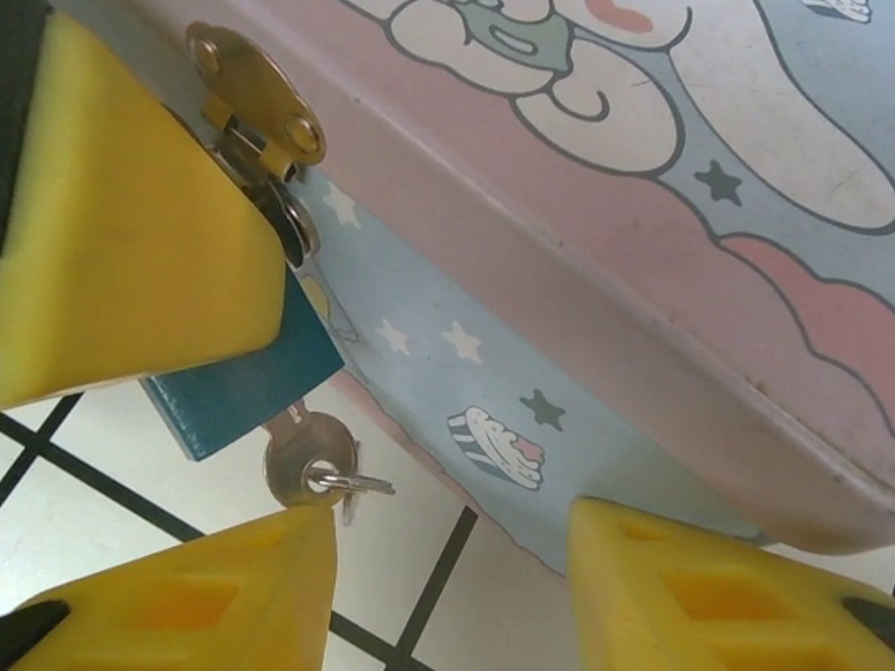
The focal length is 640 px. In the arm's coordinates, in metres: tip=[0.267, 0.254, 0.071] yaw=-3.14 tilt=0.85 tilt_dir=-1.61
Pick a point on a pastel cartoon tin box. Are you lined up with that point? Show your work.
Pastel cartoon tin box: at (628, 200)
Going straight down, the gripper lands at: (436, 544)
Offset right in the image ≈ 0.018 m
Offset up in the image ≈ 0.034 m
Image right, in the arm's axes = (cos(yaw), sin(yaw)) = (cos(-3.14), sin(-3.14)) = (-1.000, -0.002)
Image up, in the arm's axes = (-sin(yaw), cos(yaw)) = (0.002, -1.000)
Move = offset right × image right + offset up × image up = 0.018 × (-1.000, -0.002) + 0.034 × (0.002, -1.000) = (-0.018, -0.034) m
Target = tip + move = (0.267, 0.254) + (-0.018, -0.034) = (0.249, 0.220) m
Distance to move = √((-0.018)² + (-0.034)²) = 0.038 m
Lined up (within 0.02 m)? 0.038 ≥ 0.02, so no
